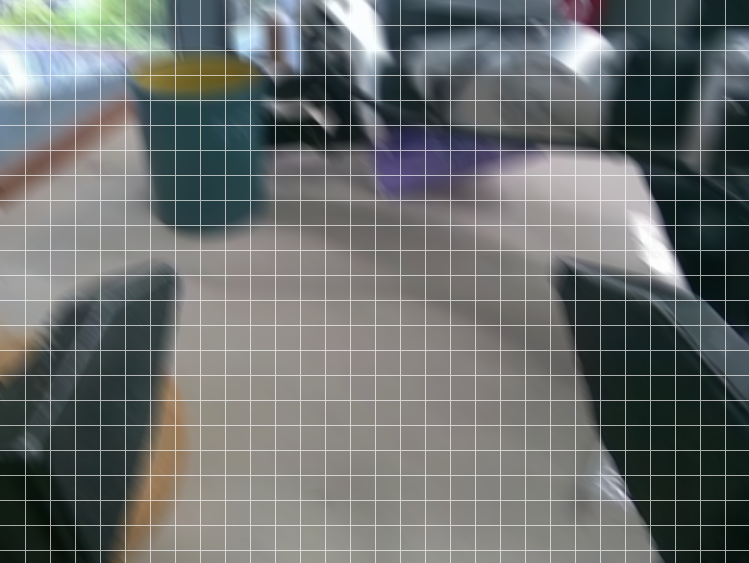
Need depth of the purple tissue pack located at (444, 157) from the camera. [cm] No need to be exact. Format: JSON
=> {"answer_cm": 37}
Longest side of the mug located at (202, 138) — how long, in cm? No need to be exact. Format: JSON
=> {"answer_cm": 12}
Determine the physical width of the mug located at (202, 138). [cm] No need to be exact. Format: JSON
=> {"answer_cm": 7}
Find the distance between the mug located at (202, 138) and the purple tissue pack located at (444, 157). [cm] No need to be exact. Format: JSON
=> {"answer_cm": 17}
